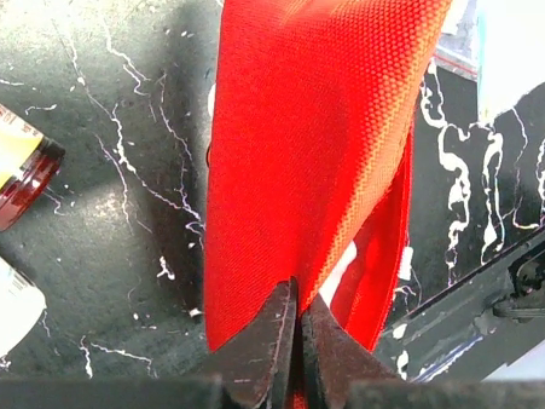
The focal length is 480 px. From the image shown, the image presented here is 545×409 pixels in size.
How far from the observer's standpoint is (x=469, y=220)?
0.370 meters

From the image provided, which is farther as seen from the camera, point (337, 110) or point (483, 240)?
point (483, 240)

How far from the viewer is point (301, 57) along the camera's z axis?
0.443ft

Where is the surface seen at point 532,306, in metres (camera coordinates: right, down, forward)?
(0.247, 0.097, 0.429)

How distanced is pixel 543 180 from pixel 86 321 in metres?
0.373

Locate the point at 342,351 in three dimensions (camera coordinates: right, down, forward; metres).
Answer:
(0.013, 0.028, 0.088)

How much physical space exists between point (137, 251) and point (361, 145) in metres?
0.178

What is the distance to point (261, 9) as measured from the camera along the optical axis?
160 mm

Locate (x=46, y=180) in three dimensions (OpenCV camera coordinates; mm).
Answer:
(-90, -9, 195)

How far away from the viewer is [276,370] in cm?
7.9

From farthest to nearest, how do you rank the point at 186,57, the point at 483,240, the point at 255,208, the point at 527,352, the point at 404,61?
1. the point at 527,352
2. the point at 483,240
3. the point at 186,57
4. the point at 255,208
5. the point at 404,61

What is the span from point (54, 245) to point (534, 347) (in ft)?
1.505

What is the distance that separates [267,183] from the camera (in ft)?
0.509

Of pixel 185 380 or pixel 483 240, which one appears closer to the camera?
pixel 185 380

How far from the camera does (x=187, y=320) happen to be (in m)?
0.284

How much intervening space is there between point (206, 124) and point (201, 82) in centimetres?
2.1

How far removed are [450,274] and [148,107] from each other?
0.876 feet

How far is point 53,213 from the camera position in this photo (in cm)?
23.7

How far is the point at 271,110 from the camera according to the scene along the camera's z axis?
151mm

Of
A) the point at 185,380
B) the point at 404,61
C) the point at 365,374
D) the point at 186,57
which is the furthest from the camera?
the point at 186,57

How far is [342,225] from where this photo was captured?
0.394 feet

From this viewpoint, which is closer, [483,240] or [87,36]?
[87,36]

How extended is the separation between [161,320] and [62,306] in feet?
0.176
